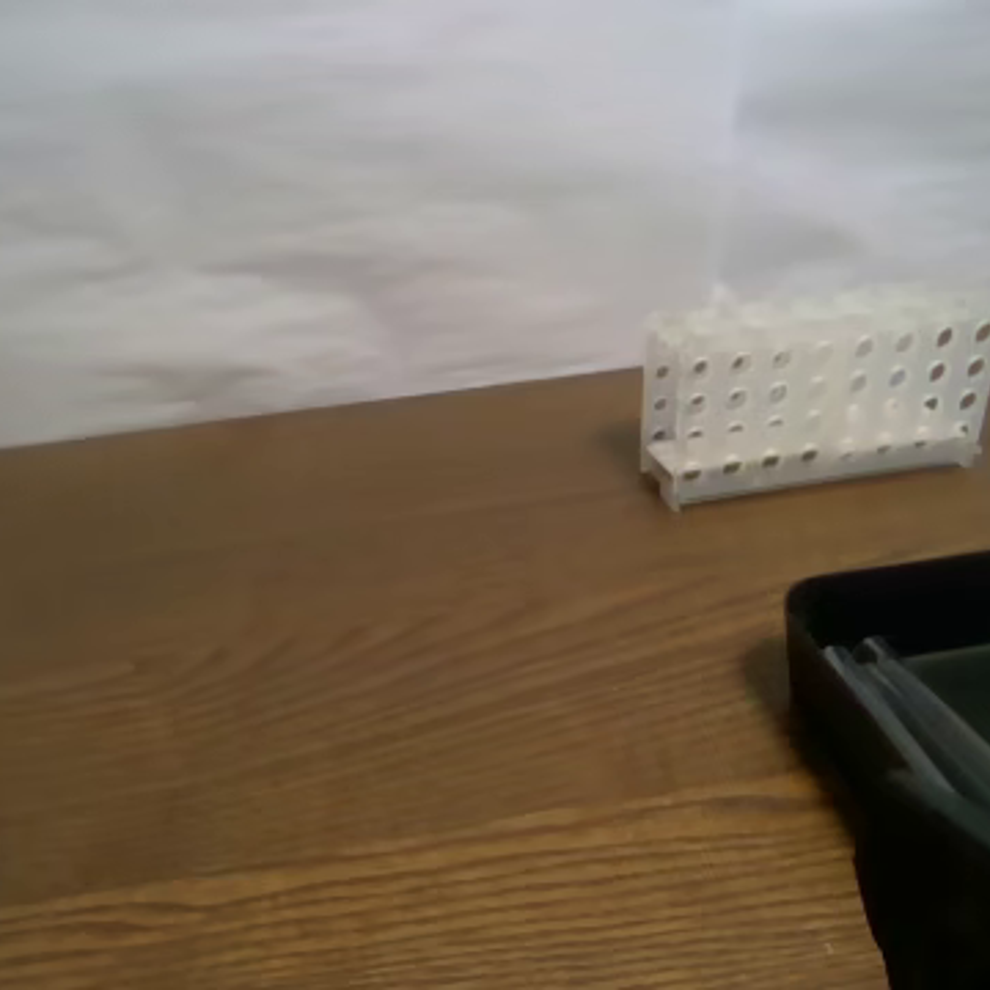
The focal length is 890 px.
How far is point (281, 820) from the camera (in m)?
0.32
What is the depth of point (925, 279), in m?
0.65
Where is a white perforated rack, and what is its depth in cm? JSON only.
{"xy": [818, 389], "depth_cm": 46.6}
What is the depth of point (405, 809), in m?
0.32
